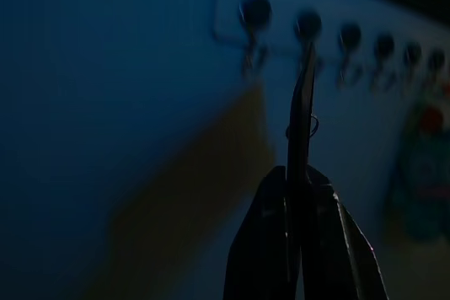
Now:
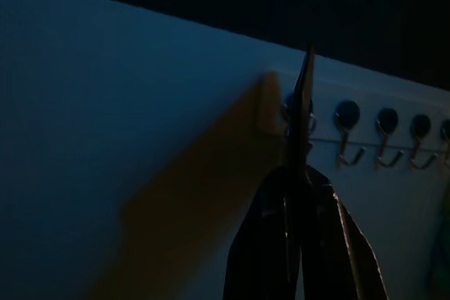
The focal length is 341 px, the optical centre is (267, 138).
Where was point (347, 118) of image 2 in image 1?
[308, 27]
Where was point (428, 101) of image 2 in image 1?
[393, 21]
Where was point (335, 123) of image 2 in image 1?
[296, 33]
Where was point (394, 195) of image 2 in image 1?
[355, 115]
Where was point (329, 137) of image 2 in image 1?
[288, 46]
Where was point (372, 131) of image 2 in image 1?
[334, 46]
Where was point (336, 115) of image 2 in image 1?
[297, 25]
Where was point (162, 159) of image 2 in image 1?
[102, 54]
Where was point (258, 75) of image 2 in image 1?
out of view
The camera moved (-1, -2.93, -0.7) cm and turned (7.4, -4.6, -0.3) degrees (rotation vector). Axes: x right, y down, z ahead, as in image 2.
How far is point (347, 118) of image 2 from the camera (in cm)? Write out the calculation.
In image 1: (308, 27)
Lens distortion: small
Without the rotation = (308, 27) rotated by (-7.4, 4.6, 0.3) degrees = (335, 73)
Disparity in y = 73 - 118 = -45 px
Pixels from centre = 73 - 138 = -65 px
Depth = (focal length · move down - pixels from centre · move ahead) / disparity = (341 · (-2.93) - (-65) · (-0.7)) / (-45) = (-999.13 - 45.5) / (-45) = -1044.63 / (-45) = 23.2 cm
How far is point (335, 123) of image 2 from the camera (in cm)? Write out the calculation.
In image 1: (296, 33)
Lens distortion: small
Without the rotation = (296, 33) rotated by (-7.4, 4.6, 0.3) degrees = (323, 79)
Disparity in y = 79 - 123 = -44 px
Pixels from centre = 79 - 138 = -59 px
Depth = (focal length · move down - pixels from centre · move ahead) / disparity = (341 · (-2.93) - (-59) · (-0.7)) / (-44) = (-999.13 - 41.3) / (-44) = -1040.43 / (-44) = 23.6 cm
